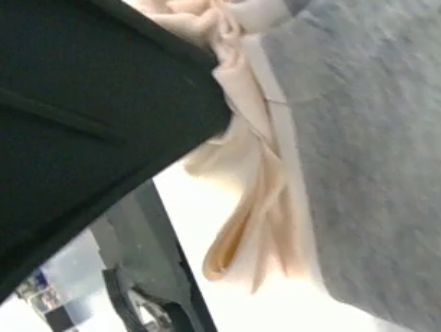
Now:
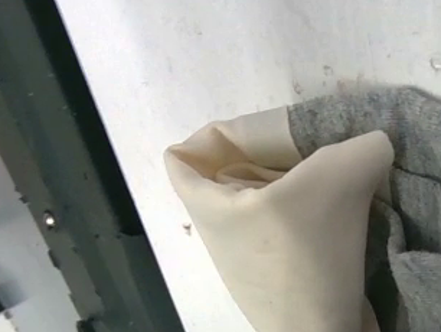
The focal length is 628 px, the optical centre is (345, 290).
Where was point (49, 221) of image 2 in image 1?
hidden
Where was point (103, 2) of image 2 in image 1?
out of view
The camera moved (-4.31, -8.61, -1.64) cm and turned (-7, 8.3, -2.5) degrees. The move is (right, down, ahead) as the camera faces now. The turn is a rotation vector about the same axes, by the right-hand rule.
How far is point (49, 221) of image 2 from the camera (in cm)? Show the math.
Match in image 1: hidden, so can't triangulate
Depth ≈ 31.3 cm
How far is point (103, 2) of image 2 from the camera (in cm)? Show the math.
Match in image 1: out of view, so can't triangulate
Depth ≈ 16.5 cm
